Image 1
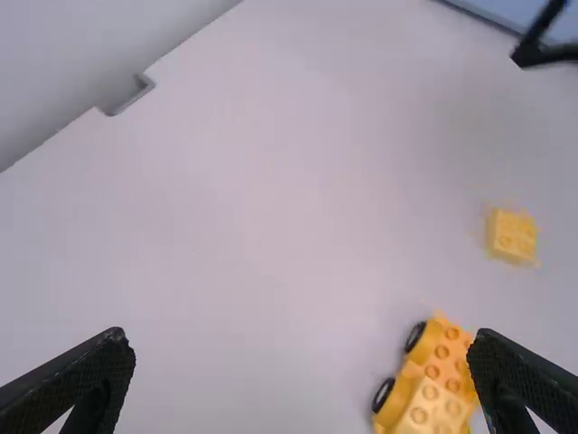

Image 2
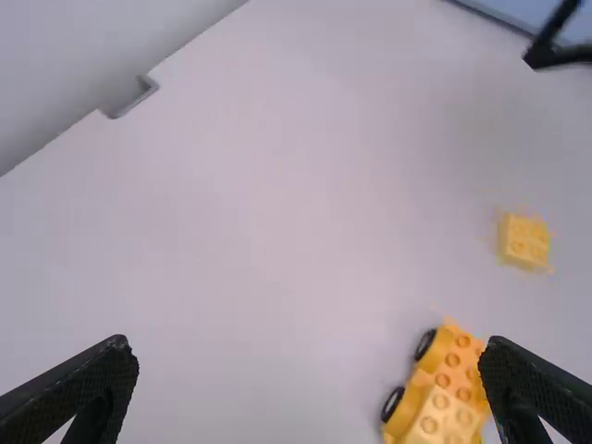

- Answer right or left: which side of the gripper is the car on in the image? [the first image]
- right
